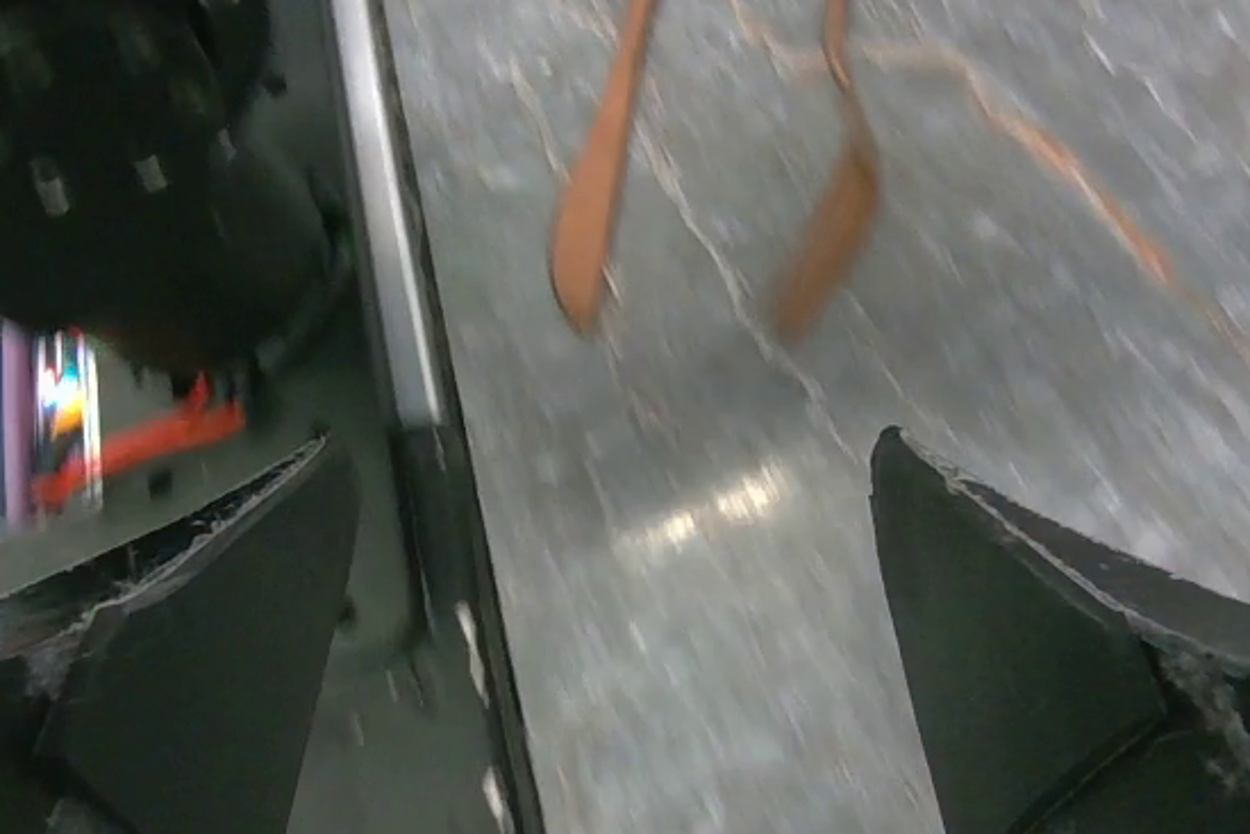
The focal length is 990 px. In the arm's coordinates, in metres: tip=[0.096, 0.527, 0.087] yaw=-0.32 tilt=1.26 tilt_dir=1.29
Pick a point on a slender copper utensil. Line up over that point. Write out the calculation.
Slender copper utensil: pixel (582, 219)
Spot straight below the gripper: (650, 545)
Error right in the picture ≈ -0.017 m
Error up in the picture ≈ 0.082 m
Picture right, in the arm's axes = (cos(yaw), sin(yaw)) = (cos(-0.32), sin(-0.32)) = (0.949, -0.315)
Picture up, in the arm's axes = (-sin(yaw), cos(yaw)) = (0.315, 0.949)
Move = error right · picture right + error up · picture up = -0.017 · (0.949, -0.315) + 0.082 · (0.315, 0.949) = (0.010, 0.083) m
New position = tip + move = (0.096, 0.527) + (0.010, 0.083) = (0.106, 0.610) m
Distance to move = √(0.010² + 0.083²) = 0.084 m
Lined up before moving (within 0.02 m)? 0.084 ≥ 0.02, so no
